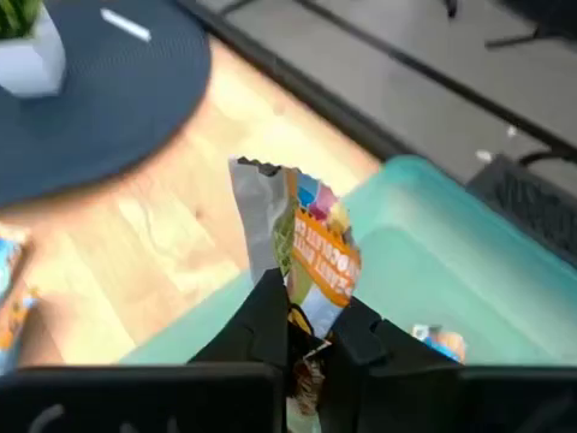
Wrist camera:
hey which is further back, point column 5, row 96 or point column 19, row 286
Point column 5, row 96

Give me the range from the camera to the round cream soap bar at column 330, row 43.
Not found

Find the depth of point column 67, row 218.
32.9 centimeters

Where in the image do you see a multicoloured bar, and how far from the camera (in cm)?
column 304, row 242, 8.6 centimeters

